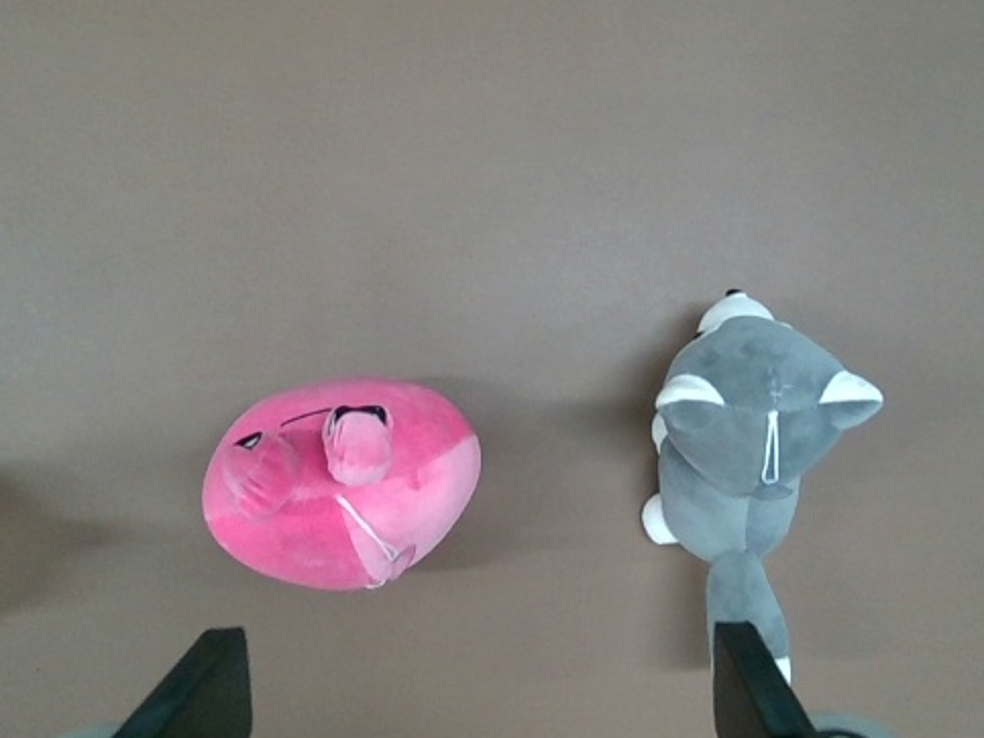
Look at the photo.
Is the pink toy at (x=337, y=482) rightward of where the gripper currently is? Write 1 for yes and 0 for no. 0
How much more must the gripper move forward for its fingers to be level with the pink toy at (x=337, y=482), in inches? Answer in a sentence. Ignoring sideways offset, the pink toy at (x=337, y=482) is ahead of the fingertips along the approach axis by 12.2 inches.
